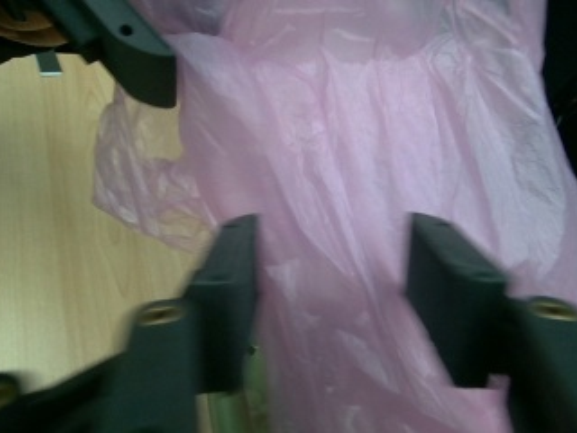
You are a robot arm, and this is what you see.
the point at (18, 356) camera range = 269 millimetres
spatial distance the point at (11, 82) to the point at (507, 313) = 498 millimetres
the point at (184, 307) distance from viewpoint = 67 millimetres
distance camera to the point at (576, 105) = 1630 millimetres
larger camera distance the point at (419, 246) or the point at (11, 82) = the point at (11, 82)
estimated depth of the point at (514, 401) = 64 millimetres
